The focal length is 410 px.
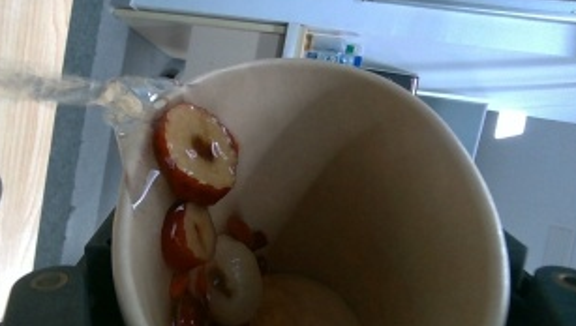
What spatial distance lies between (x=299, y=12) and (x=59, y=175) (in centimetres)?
101.1

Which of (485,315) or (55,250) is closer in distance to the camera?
(485,315)

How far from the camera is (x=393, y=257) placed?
0.363 ft

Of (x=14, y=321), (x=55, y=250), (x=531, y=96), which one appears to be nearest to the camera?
(x=14, y=321)

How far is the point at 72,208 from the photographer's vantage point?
1446 millimetres

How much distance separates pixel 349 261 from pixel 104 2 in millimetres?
1568

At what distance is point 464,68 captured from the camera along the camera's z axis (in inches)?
64.12

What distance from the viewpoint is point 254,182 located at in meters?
0.127

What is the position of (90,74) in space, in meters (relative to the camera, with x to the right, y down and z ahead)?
(-0.704, -0.319, 1.406)

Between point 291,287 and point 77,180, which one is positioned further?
point 77,180

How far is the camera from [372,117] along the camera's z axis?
101mm

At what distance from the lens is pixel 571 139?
1.947 metres

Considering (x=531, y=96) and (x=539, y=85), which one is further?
(x=531, y=96)

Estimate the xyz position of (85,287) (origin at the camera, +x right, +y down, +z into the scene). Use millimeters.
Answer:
(-34, 21, 65)

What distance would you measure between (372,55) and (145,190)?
1651 millimetres

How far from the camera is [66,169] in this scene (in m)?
1.380

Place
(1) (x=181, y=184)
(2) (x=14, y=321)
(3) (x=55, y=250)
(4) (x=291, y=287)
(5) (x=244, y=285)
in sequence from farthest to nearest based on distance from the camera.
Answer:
(3) (x=55, y=250) > (4) (x=291, y=287) > (5) (x=244, y=285) > (1) (x=181, y=184) > (2) (x=14, y=321)

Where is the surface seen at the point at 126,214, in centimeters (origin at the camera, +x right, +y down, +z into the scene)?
(-2.9, 0.9, 7.1)

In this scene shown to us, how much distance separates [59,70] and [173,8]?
117.4 cm

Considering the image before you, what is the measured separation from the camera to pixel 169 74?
2049mm

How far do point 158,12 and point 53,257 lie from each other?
3.208 ft

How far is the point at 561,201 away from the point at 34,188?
83.98 inches

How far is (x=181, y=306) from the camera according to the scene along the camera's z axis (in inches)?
3.35
